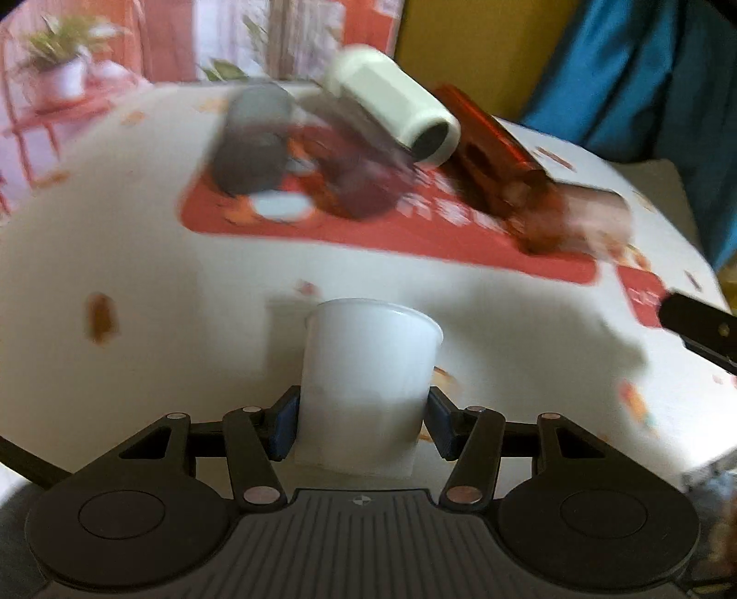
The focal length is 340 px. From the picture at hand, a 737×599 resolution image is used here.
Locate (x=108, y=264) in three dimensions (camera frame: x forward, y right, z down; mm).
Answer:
(193, -180, -34)

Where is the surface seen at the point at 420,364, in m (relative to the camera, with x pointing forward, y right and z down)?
(0.125, 0.021, 0.019)

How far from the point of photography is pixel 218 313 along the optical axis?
0.616 feet

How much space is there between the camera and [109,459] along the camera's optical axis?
2.35 inches

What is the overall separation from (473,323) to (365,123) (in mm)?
160

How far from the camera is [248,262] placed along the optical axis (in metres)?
0.211

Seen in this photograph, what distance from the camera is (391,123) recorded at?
0.255 m

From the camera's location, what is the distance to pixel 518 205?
26.4 centimetres

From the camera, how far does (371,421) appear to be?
116mm

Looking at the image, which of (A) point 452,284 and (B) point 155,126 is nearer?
(A) point 452,284

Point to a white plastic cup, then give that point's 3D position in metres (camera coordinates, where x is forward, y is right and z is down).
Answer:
(369, 369), at (0.118, 0.002, 0.020)

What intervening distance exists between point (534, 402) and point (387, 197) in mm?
170

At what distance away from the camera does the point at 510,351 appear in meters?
0.204

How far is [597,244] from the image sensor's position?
237 millimetres

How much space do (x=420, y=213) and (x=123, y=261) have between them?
22.7cm

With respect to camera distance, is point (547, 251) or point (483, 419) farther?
point (547, 251)

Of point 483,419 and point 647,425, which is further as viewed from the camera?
point 647,425

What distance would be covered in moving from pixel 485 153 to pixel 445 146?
0.139 feet
